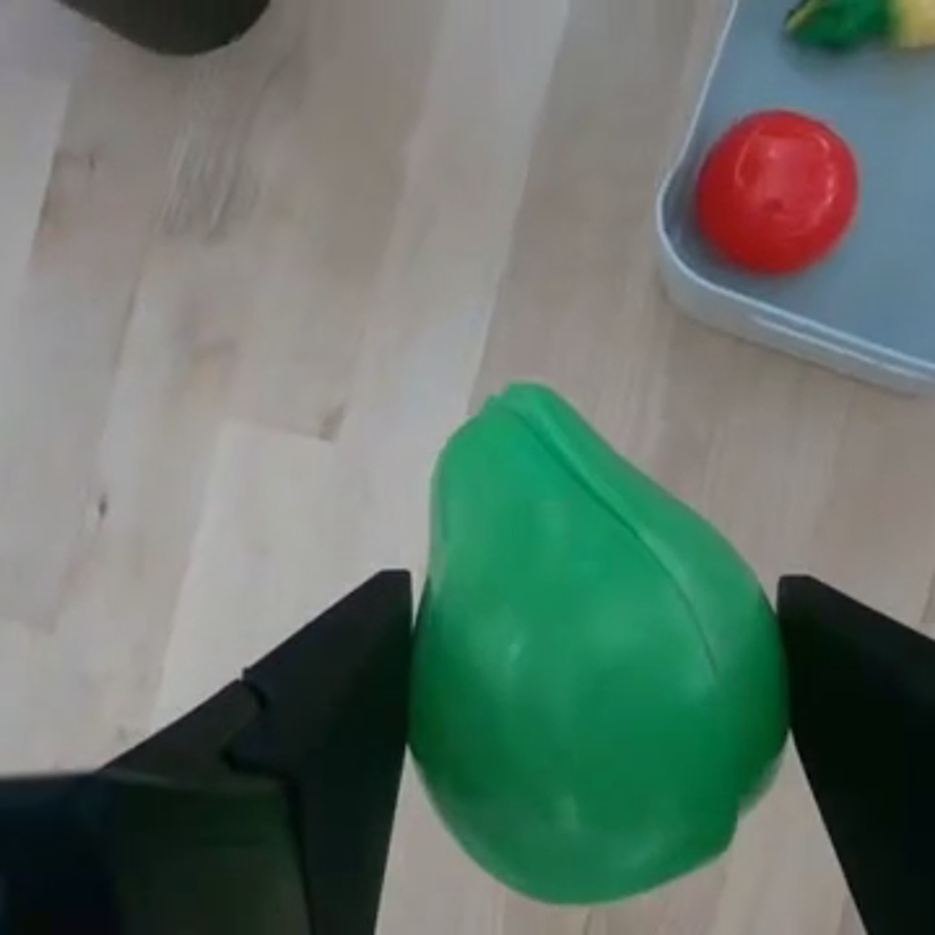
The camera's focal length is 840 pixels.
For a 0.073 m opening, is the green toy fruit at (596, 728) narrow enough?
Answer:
yes
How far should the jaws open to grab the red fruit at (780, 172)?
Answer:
approximately 0.052 m
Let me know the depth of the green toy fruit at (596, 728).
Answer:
approximately 0.088 m
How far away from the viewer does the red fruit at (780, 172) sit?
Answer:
approximately 0.274 m
